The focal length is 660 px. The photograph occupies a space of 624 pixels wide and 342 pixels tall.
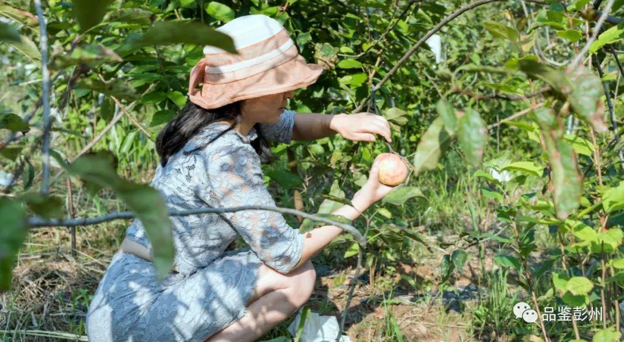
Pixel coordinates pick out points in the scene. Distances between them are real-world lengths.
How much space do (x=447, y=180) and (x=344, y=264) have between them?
1117 mm

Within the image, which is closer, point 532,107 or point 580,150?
point 532,107

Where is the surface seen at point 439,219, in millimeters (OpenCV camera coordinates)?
(598, 228, 3109)

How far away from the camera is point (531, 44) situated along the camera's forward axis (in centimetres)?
142

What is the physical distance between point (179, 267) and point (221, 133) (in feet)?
1.44

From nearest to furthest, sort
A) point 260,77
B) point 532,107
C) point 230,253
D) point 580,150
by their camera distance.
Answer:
point 532,107
point 580,150
point 260,77
point 230,253

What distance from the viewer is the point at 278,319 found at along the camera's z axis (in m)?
2.03

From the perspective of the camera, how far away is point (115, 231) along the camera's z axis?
3078 mm

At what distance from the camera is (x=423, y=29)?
2369mm

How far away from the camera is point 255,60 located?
180 cm

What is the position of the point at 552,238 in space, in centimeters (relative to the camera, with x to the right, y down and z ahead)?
(100, 28, 277)

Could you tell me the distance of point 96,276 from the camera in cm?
270

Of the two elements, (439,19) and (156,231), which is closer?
(156,231)

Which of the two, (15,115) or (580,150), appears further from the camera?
(580,150)

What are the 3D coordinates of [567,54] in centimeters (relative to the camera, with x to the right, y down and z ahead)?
(139, -63, 362)

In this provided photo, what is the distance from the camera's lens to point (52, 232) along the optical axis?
312cm

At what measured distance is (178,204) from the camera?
6.17 ft

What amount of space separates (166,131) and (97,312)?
1.85ft

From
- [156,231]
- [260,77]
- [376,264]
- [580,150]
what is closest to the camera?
[156,231]

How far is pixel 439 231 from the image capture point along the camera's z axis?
9.88 ft

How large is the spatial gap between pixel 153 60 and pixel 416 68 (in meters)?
1.53

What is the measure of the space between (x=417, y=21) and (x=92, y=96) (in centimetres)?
198

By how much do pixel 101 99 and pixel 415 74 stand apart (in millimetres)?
1870
